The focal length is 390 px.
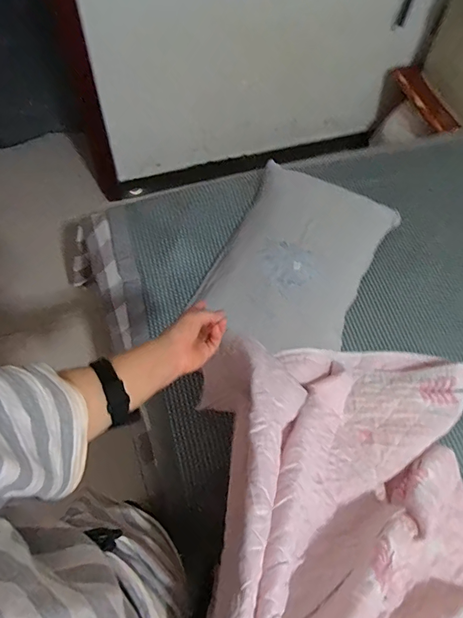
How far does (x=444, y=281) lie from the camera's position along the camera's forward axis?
115.9cm

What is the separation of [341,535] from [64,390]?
531mm

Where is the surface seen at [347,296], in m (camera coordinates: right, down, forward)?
(0.302, -0.033, 1.025)

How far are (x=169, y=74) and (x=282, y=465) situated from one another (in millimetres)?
1478

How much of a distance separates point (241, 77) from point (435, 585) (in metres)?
1.73

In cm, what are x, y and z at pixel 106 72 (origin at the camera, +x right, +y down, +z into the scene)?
(-42.8, -81.1, 135.3)

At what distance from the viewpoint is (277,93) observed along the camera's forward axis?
5.553 ft

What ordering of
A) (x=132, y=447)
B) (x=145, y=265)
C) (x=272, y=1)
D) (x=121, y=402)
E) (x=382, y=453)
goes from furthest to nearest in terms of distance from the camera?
(x=272, y=1), (x=145, y=265), (x=132, y=447), (x=382, y=453), (x=121, y=402)

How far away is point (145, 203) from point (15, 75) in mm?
628

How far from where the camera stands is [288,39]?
1513 mm

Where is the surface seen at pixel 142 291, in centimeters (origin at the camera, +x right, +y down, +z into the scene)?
(-22.8, -4.5, 101.3)

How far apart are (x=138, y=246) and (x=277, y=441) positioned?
27.73 inches

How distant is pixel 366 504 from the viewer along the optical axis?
0.76 metres

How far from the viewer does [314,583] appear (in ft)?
1.80

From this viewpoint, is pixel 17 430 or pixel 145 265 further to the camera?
pixel 145 265

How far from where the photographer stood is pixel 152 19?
1295 millimetres

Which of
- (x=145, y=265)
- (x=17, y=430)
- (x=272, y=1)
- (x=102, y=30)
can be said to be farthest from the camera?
(x=272, y=1)

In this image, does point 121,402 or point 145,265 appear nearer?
point 121,402

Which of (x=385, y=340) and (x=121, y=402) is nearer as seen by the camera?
(x=121, y=402)

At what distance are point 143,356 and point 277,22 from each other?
4.928ft

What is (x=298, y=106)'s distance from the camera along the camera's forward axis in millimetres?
1748

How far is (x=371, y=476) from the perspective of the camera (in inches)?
30.48

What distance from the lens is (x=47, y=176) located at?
5.357 feet
